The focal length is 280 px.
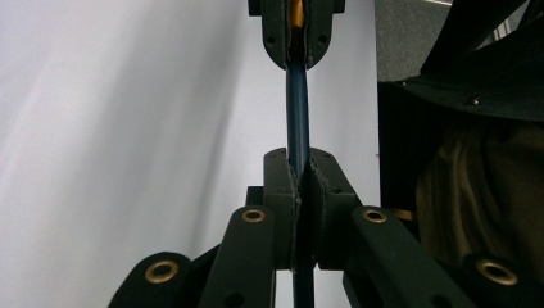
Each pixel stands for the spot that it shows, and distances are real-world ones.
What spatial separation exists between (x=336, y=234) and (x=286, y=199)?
17 mm

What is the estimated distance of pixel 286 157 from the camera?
0.103m

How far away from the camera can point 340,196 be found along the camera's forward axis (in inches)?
3.00

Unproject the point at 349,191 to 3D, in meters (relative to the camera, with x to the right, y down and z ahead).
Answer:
(0.021, 0.010, 0.077)

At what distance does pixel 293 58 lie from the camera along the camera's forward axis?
94 mm

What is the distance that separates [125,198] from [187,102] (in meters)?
0.087

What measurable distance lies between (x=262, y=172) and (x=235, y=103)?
0.063m

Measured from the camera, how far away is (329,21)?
0.286 feet

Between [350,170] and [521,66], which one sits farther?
[521,66]

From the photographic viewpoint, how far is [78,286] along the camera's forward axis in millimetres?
175

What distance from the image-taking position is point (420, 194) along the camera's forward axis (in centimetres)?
32.7

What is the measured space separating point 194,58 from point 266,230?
0.213m

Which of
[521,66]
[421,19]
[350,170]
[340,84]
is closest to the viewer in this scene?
[350,170]

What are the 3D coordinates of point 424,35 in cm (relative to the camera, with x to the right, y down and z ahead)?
(63.2, -49.5, 115.1)

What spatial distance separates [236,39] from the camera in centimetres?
25.2

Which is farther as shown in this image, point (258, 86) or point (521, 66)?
point (521, 66)

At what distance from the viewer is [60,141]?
20.5 cm

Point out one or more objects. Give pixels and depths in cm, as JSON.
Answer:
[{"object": "slim blue-handled paintbrush", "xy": [297, 112], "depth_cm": 9.4}]
